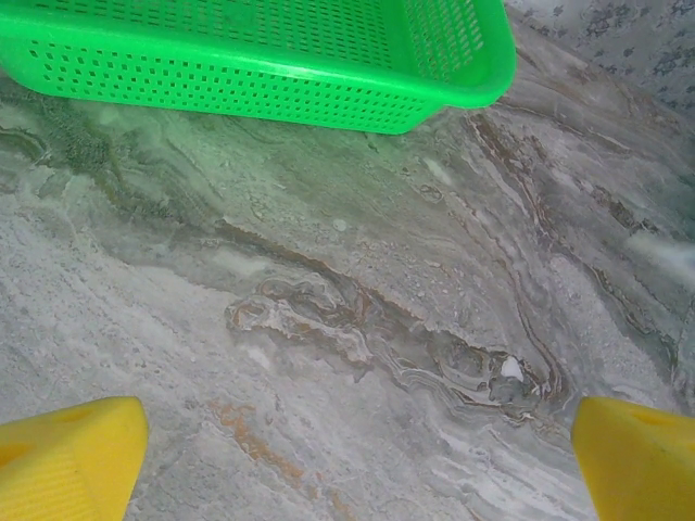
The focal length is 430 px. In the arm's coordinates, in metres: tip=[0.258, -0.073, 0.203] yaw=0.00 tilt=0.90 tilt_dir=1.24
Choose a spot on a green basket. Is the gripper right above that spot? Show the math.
Green basket: pixel (355, 70)
Spot straight below the gripper: (241, 431)
Error right in the picture: about 0.032 m
Error up in the picture: about 0.197 m
Picture right, in the arm's axes = (cos(yaw), sin(yaw)) = (cos(0.00), sin(0.00)) = (1.000, 0.000)
Picture up, in the arm's axes = (-sin(yaw), cos(yaw)) = (0.000, 1.000)
Move = error right * picture right + error up * picture up = 0.032 * (1.000, 0.000) + 0.197 * (0.000, 1.000) = (0.032, 0.197) m
Target = tip + move = (0.258, -0.073) + (0.032, 0.197) = (0.290, 0.124) m
Distance to move = sqrt(0.032^2 + 0.197^2) = 0.200 m
Lined up (within 0.02 m)? 0.200 >= 0.02, so no
